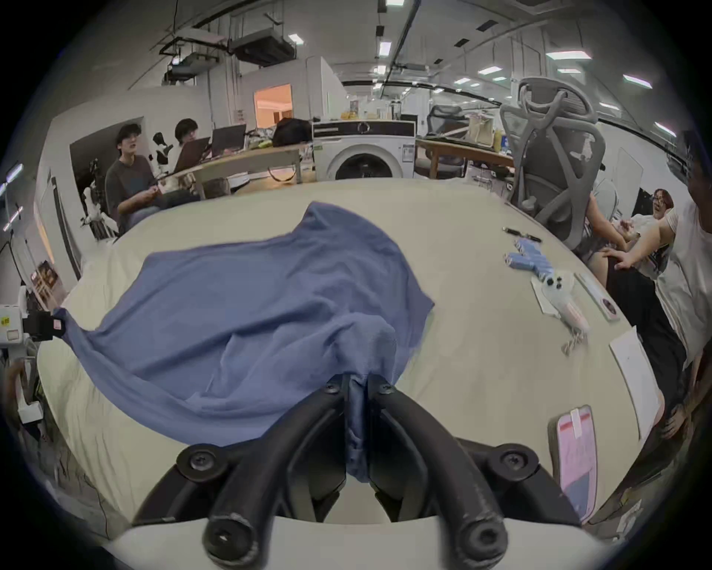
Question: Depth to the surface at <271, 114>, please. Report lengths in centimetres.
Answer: 455.6

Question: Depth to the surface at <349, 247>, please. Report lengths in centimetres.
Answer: 36.9

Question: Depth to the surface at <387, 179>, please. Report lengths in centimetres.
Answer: 85.1

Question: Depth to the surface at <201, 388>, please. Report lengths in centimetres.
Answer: 18.1

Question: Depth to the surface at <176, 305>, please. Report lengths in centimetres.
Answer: 27.8

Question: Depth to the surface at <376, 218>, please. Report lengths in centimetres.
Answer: 50.1

